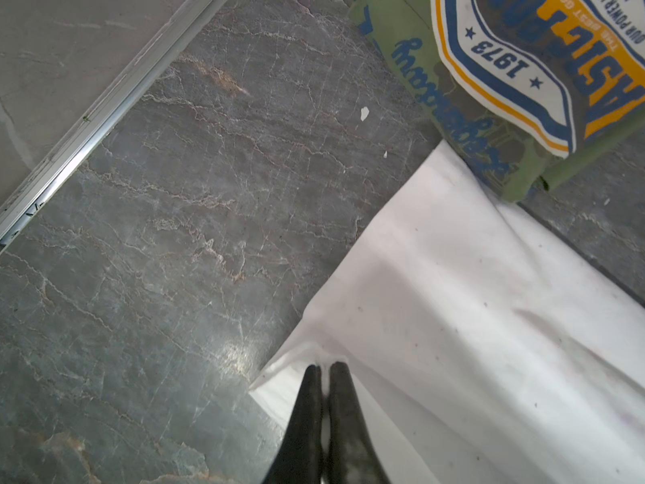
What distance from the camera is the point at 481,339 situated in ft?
0.576

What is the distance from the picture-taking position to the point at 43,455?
20.9 centimetres

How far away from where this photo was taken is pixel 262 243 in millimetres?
203

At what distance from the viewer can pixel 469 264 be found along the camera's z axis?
0.592 ft

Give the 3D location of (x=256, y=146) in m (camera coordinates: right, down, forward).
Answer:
(-0.051, -0.070, 0.209)

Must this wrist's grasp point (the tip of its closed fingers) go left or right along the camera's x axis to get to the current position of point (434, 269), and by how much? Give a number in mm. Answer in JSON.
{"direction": "right", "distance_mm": 75}

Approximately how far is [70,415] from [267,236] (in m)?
0.192

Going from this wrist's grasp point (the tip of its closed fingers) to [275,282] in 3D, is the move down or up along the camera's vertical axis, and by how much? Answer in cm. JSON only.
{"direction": "up", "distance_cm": 2.0}

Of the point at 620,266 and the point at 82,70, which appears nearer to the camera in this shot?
the point at 620,266

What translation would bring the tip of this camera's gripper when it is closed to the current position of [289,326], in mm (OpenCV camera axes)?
(-24, 9, 101)

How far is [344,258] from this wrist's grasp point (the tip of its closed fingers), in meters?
0.107

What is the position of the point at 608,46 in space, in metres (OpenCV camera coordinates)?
(0.168, -0.107, 0.152)

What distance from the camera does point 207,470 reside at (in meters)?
0.195

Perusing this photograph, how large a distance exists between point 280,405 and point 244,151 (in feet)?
0.575

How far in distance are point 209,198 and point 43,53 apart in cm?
19.7

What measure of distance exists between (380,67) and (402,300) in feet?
0.538

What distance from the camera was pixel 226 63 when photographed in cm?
21.7

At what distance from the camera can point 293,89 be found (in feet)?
0.687

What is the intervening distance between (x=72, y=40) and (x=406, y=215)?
1.041ft

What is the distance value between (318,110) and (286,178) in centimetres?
5.5

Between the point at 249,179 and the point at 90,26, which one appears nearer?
the point at 249,179

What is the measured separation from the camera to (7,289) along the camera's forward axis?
0.728 feet

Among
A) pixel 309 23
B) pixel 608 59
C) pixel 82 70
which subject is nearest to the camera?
pixel 608 59

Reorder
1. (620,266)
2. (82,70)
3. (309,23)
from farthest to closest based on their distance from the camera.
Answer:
1. (82,70)
2. (309,23)
3. (620,266)

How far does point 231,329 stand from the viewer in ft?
0.659

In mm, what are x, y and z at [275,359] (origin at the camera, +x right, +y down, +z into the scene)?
(-33, 77, 195)

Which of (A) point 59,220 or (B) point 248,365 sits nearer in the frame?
(B) point 248,365
